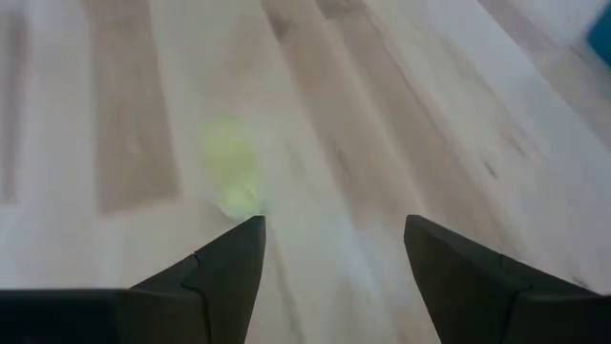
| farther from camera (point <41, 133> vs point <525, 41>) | Point <525, 41>. |
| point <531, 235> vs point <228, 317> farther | Point <531, 235>. |
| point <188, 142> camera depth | 19.3 cm. |
